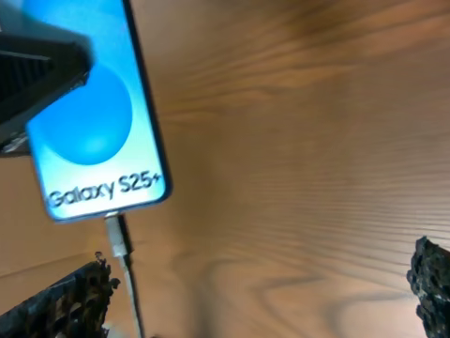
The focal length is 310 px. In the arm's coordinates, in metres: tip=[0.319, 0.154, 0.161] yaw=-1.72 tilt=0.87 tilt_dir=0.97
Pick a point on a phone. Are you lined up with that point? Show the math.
Phone: at (93, 132)
Going straight down, the gripper lands at: (428, 203)
Offset right in the picture: about -0.097 m
Offset up in the picture: about 0.046 m
Picture right, in the arm's axes = (cos(yaw), sin(yaw)) = (cos(-1.72), sin(-1.72)) = (-0.149, -0.989)
Picture up, in the arm's axes = (-sin(yaw), cos(yaw)) = (0.989, -0.149)
Move = offset right * picture right + offset up * picture up = -0.097 * (-0.149, -0.989) + 0.046 * (0.989, -0.149) = (0.060, 0.089) m
New position = tip + move = (0.319, 0.154) + (0.060, 0.089) = (0.379, 0.243) m
Length of the move = sqrt(0.060^2 + 0.089^2) = 0.107 m
Lined up (within 0.02 m)? 0.107 >= 0.02, so no
